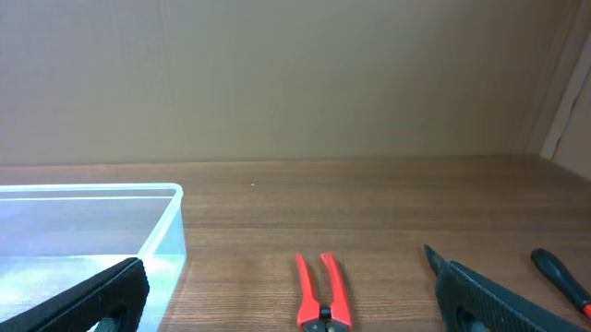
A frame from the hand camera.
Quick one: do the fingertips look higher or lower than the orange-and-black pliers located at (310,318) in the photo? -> Higher
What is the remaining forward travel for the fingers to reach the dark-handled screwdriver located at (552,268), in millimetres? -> 180 mm
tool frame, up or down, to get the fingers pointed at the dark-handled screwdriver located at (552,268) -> Down
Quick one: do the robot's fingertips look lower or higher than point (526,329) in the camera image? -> Higher
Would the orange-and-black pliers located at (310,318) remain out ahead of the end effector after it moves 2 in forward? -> Yes
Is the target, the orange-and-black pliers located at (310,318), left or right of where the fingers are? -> Right
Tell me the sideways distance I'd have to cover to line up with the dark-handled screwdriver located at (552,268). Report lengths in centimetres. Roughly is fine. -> 28 cm right
